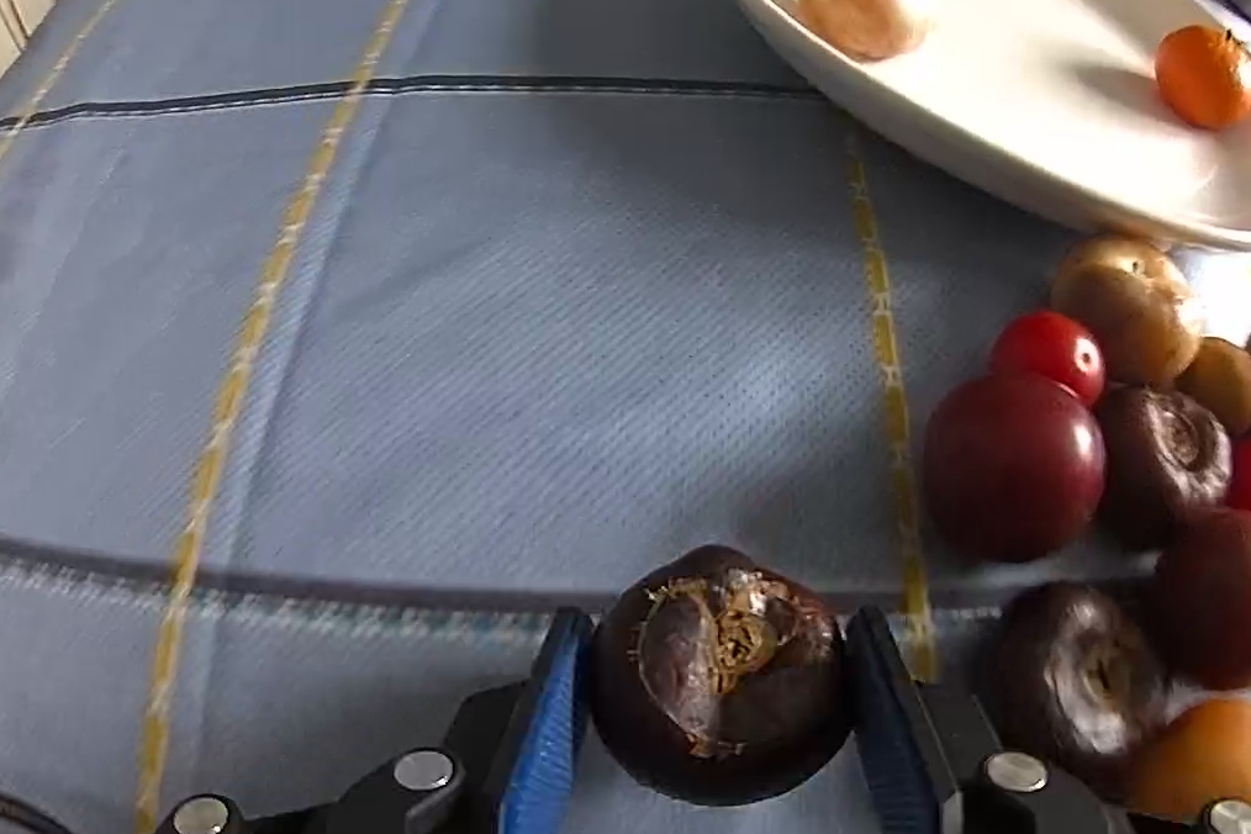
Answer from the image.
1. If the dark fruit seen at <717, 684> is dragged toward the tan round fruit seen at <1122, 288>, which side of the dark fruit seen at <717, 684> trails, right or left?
Left
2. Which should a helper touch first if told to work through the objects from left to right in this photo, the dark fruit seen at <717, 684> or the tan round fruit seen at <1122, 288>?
The dark fruit
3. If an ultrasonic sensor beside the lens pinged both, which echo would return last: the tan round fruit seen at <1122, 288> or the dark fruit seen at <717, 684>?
The tan round fruit
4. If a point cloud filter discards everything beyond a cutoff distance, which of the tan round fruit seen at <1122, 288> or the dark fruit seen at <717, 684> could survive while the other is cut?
The dark fruit
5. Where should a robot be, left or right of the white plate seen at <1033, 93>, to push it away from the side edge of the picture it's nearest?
Right
